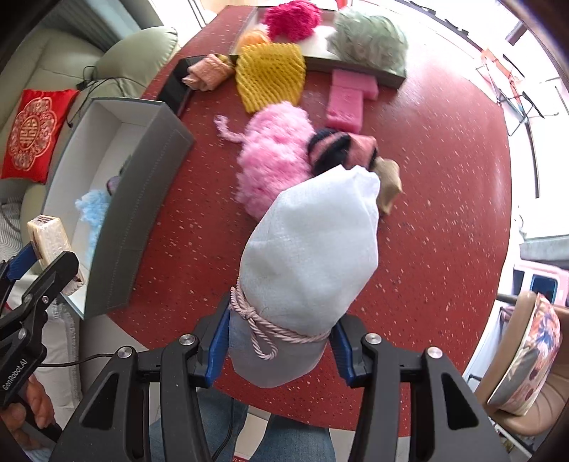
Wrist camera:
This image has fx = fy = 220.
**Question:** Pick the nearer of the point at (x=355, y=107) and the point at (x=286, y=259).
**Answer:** The point at (x=286, y=259).

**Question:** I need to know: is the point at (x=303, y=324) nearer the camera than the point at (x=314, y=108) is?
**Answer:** Yes.

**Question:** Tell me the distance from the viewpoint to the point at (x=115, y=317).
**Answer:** Approximately 27.6 cm.

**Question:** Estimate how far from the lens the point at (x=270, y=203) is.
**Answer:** Approximately 20.5 cm.

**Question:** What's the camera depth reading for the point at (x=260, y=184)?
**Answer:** Approximately 20.1 cm.

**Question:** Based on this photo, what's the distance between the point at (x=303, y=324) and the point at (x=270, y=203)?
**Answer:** Approximately 14.4 cm.

